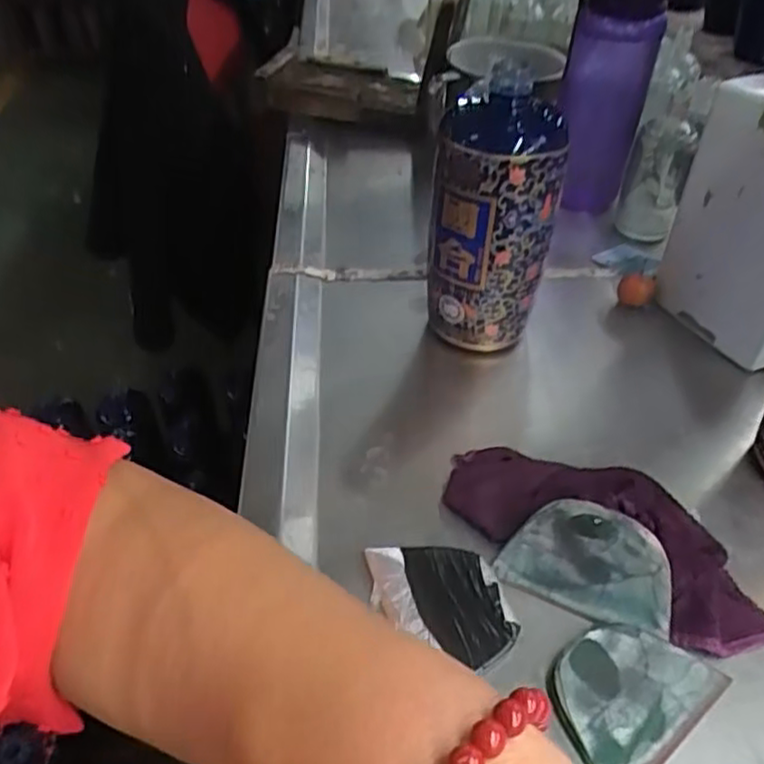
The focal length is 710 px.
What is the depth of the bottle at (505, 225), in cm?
48.5
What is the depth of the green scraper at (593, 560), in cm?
36.4
